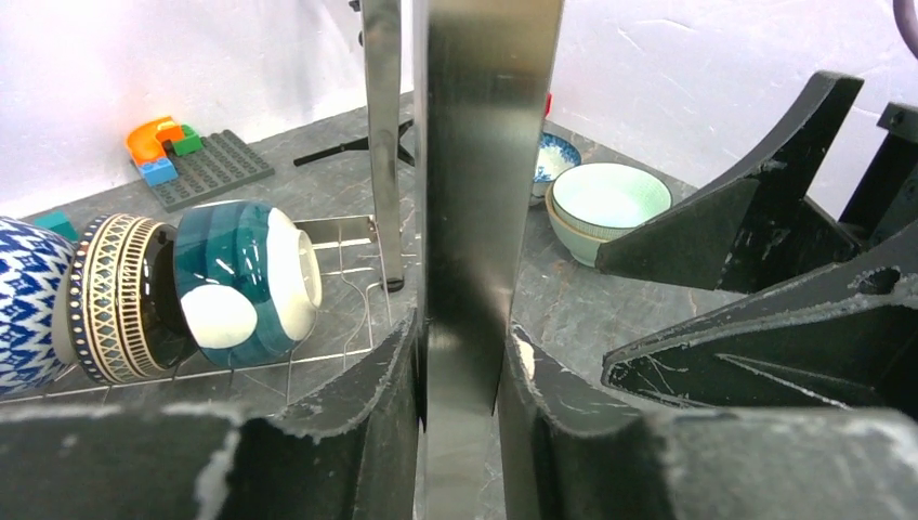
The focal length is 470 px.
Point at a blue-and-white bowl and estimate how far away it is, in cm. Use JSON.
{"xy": [36, 251], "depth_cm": 27.5}
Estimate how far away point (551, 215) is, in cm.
44.4
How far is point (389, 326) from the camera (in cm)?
41.1
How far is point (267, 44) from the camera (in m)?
0.62
